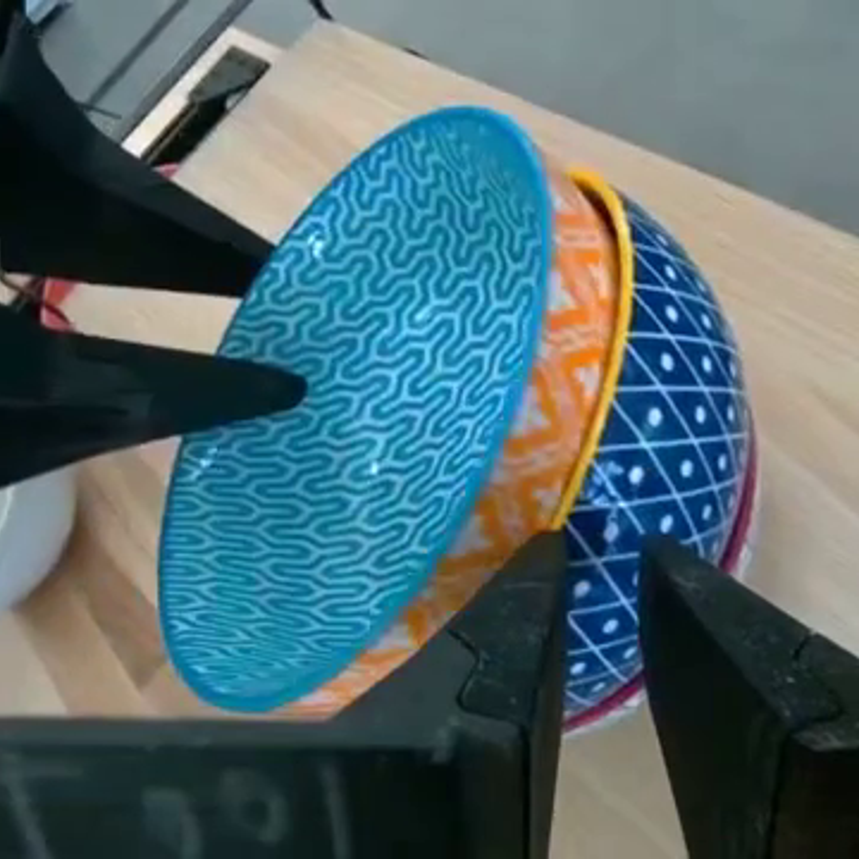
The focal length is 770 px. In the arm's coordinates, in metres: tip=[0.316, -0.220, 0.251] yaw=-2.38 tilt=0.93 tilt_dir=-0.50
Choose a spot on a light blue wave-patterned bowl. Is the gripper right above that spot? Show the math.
Light blue wave-patterned bowl: at (356, 409)
Going straight down, the gripper lands at: (626, 589)
Error right in the image ≈ -0.075 m
Error up in the image ≈ 0.065 m
Image right, in the arm's axes = (cos(yaw), sin(yaw)) = (cos(-2.38), sin(-2.38)) = (-0.724, -0.690)
Image up, in the arm's axes = (-sin(yaw), cos(yaw)) = (0.690, -0.724)
Move = error right × image right + error up × image up = -0.075 × (-0.724, -0.690) + 0.065 × (0.690, -0.724) = (0.099, 0.005) m
Target = tip + move = (0.316, -0.220) + (0.099, 0.005) = (0.415, -0.215) m
Distance to move = √(0.099² + 0.005²) = 0.099 m
Lined up (within 0.02 m)? 0.099 ≥ 0.02, so no
